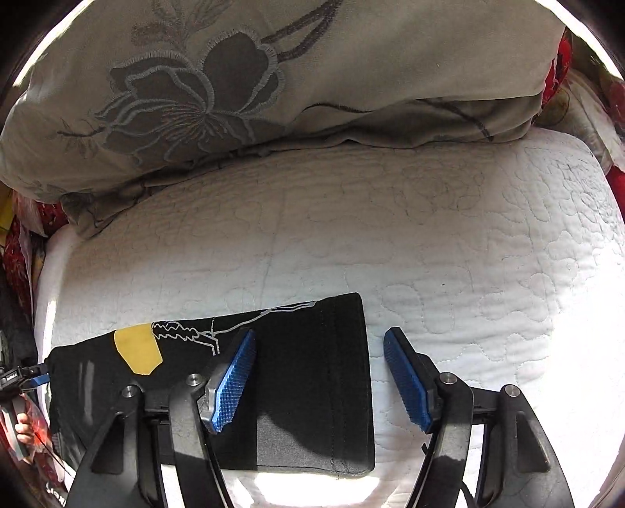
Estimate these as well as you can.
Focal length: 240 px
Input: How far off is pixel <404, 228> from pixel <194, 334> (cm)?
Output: ~13.5 cm
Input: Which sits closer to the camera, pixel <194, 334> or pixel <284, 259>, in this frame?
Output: pixel <194, 334>
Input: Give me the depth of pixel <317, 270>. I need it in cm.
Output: ~13.8 cm
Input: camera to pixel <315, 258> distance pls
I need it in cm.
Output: ~14.1 cm
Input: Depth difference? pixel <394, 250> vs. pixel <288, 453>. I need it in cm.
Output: ~4.6 cm
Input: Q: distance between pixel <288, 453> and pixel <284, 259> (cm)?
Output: ~10.8 cm
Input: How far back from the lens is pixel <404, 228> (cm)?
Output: ~13.4 cm
